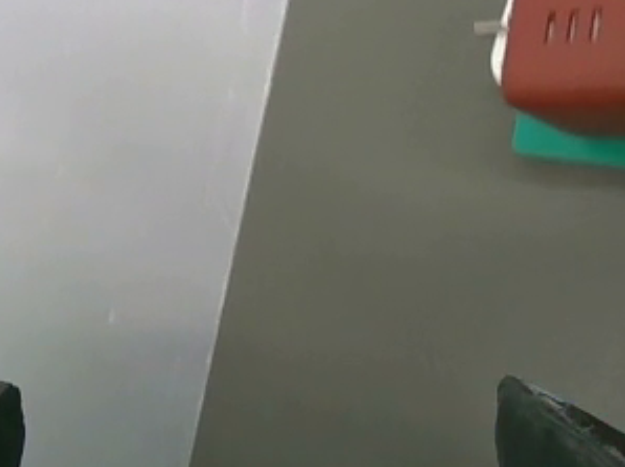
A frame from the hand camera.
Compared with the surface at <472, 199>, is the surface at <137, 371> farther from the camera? Yes.
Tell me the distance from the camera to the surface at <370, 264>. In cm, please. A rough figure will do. ~34 cm.
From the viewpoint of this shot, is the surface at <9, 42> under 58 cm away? Yes.
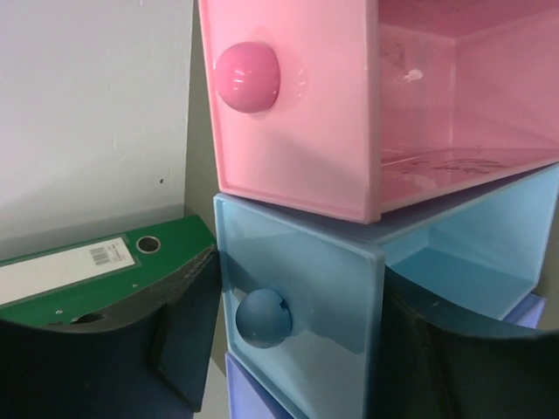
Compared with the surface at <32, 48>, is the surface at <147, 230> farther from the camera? Yes.
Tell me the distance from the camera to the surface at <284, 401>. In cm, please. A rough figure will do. ~12 cm.
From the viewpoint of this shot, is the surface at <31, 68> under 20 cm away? No.
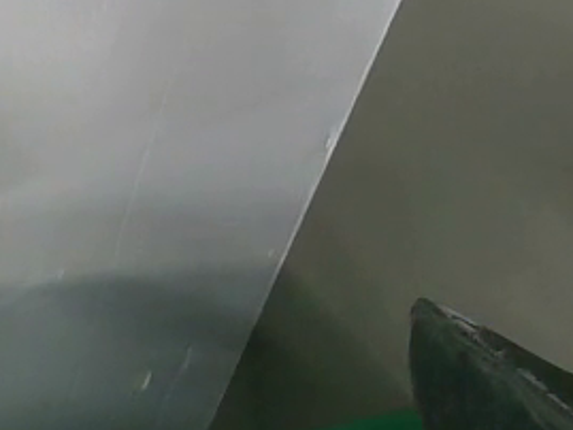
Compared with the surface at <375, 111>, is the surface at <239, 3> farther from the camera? No.
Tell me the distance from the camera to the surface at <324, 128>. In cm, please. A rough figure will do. ~24 cm.
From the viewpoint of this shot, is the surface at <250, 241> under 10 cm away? No.
